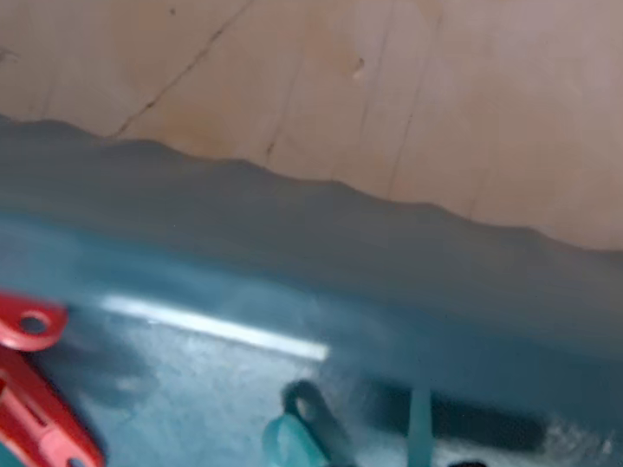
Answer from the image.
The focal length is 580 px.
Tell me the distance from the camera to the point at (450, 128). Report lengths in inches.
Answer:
approx. 3.9 inches
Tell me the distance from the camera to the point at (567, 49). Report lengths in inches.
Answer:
approx. 3.6 inches
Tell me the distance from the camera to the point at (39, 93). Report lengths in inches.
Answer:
approx. 4.6 inches
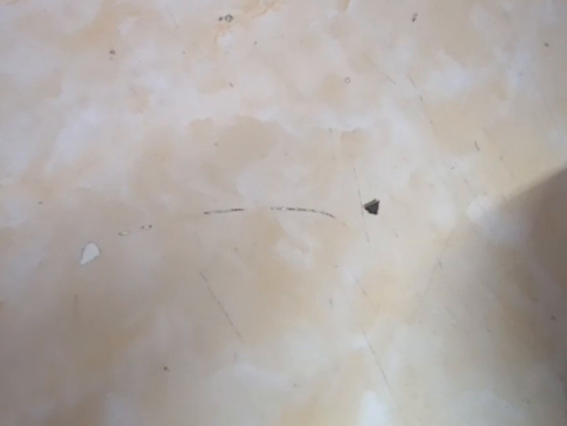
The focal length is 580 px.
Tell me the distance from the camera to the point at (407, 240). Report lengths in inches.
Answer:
approx. 8.3 inches
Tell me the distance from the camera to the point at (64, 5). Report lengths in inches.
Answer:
approx. 8.2 inches
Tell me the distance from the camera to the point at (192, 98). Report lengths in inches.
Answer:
approx. 8.2 inches
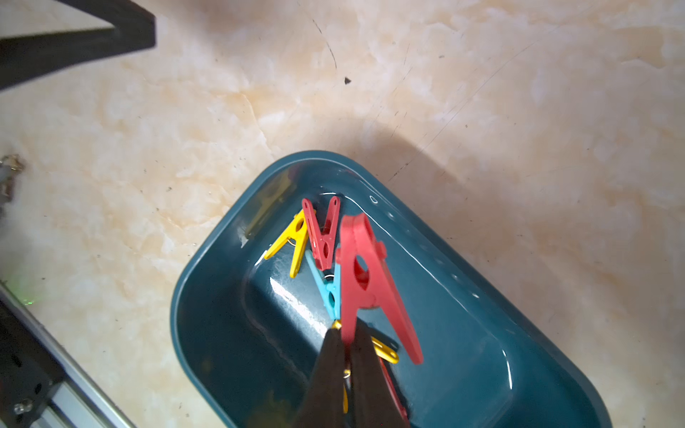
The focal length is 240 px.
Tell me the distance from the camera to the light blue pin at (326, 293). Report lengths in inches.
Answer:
approx. 7.7 inches
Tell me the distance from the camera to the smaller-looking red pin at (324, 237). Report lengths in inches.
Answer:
approx. 7.7 inches
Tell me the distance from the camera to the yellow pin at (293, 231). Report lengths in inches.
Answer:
approx. 8.0 inches
